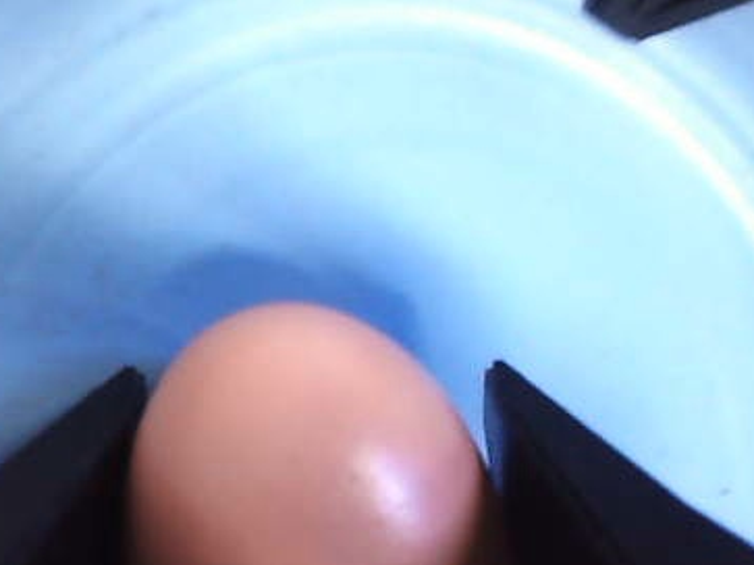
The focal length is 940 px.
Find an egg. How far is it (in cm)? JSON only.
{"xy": [314, 518], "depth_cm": 9.5}
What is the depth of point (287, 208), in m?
0.149
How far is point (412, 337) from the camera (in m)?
0.155
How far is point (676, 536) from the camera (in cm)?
8.2
